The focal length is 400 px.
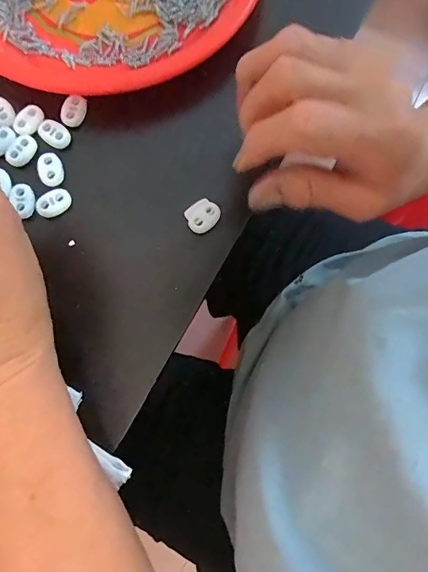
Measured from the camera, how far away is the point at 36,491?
0.178 metres

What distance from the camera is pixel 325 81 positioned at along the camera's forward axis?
192mm

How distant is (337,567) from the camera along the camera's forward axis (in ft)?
0.548

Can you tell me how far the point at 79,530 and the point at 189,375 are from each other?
31.4cm

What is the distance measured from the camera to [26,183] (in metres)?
0.265

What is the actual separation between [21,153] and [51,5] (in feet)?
0.372

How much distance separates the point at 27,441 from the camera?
0.179 meters

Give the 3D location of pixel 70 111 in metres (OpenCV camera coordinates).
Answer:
(-0.096, -0.116, 0.269)

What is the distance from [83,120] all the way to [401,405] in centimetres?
25.9

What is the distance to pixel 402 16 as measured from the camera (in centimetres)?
146.8

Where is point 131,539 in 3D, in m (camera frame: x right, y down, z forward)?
(-0.042, 0.130, 0.207)

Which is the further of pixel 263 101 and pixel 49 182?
pixel 49 182

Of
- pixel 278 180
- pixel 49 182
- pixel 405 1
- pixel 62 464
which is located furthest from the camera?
pixel 405 1

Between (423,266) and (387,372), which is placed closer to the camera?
(387,372)

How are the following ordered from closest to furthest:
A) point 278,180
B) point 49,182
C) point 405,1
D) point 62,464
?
point 62,464 < point 278,180 < point 49,182 < point 405,1

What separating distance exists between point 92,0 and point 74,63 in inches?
2.08

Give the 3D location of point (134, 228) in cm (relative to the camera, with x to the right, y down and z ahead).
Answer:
(-6.0, -4.3, 30.3)

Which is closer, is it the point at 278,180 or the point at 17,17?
the point at 278,180

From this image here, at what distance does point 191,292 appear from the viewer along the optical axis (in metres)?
0.310

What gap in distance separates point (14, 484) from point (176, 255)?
186mm

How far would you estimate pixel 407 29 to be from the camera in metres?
1.506

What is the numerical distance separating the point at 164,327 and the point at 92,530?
0.459 ft

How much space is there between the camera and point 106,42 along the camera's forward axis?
281 mm
